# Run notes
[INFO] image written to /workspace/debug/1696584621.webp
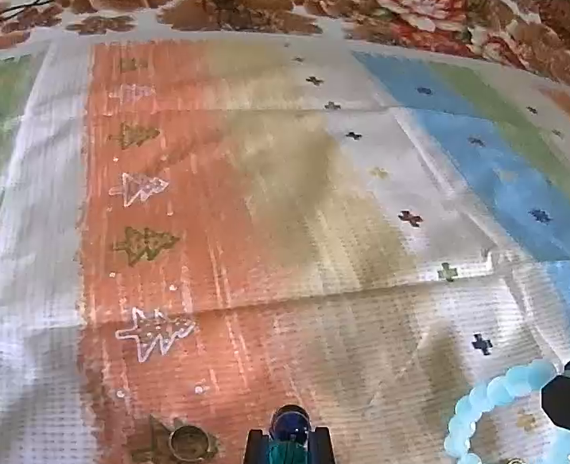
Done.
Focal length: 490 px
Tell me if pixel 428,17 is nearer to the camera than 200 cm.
yes
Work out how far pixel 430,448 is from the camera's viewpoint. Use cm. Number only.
22.6
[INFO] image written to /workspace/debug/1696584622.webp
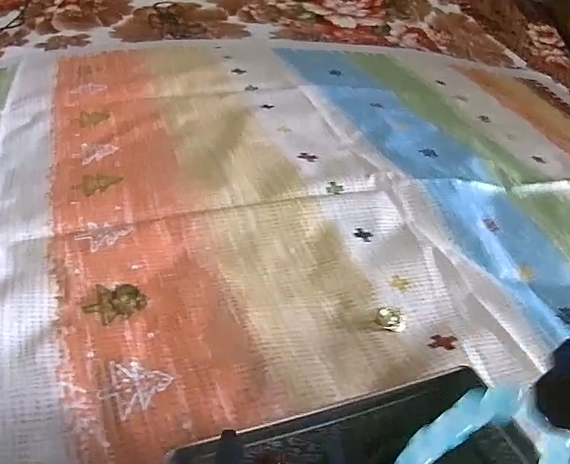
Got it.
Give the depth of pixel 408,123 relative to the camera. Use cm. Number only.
57.0
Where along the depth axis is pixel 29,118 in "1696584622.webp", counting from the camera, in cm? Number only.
47.4
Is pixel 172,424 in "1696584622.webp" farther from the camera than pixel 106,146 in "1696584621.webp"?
no
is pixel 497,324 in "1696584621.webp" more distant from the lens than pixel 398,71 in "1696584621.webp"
no
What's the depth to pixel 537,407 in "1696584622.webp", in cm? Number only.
11.0
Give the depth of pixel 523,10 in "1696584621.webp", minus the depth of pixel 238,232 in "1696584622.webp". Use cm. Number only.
53.1
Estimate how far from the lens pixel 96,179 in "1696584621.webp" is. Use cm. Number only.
34.6
